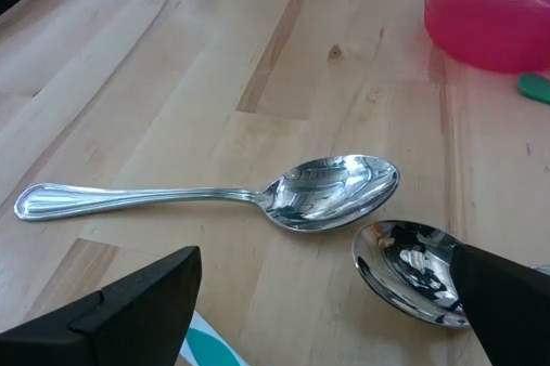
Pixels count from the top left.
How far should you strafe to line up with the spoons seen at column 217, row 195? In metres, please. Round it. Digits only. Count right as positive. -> -0.05
